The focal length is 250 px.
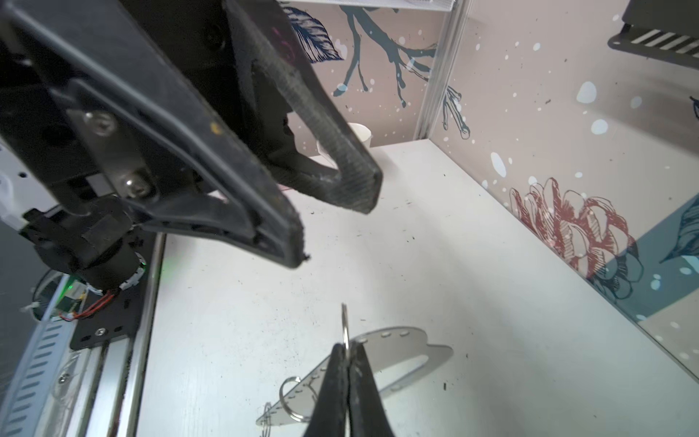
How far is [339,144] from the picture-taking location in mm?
73

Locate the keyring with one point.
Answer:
[391,346]

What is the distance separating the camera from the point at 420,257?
461 mm

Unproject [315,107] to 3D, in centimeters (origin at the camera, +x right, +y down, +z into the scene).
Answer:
(-1.0, -3.0, 7.4)

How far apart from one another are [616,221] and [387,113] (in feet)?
1.85

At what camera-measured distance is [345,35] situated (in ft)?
1.90

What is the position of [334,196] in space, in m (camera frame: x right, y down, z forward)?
(-0.005, -0.006, 0.085)

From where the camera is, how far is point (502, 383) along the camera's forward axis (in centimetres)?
32.9

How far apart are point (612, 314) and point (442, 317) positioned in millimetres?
297

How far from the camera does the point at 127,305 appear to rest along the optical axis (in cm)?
35.8

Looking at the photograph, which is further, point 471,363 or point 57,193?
point 471,363

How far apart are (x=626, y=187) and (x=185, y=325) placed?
0.73 meters

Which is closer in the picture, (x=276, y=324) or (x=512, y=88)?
(x=276, y=324)

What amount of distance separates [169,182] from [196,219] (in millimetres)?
20

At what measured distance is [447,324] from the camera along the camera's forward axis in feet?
1.24

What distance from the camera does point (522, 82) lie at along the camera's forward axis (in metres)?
0.53

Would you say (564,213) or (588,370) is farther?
(564,213)

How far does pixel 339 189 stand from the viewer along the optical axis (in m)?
0.08
